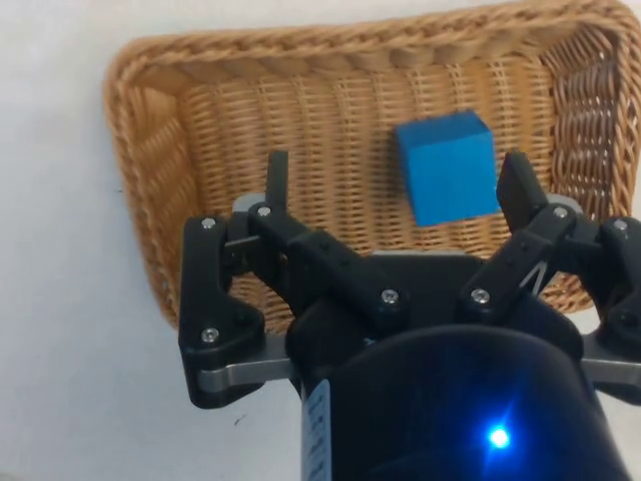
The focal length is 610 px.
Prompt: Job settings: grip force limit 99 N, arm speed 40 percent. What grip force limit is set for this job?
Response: The grip force limit is set to 99 N.

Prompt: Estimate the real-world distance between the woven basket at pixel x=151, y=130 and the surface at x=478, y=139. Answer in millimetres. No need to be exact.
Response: 188mm

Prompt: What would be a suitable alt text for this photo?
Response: A black robot gripper reaches over a wicker basket with a blue cube in it.

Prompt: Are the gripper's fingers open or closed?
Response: Open

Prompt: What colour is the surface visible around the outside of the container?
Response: White or pale grey

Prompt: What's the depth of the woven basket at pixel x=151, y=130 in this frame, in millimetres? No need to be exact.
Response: 357mm

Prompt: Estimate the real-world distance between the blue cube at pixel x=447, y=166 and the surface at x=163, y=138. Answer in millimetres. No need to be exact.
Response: 170mm

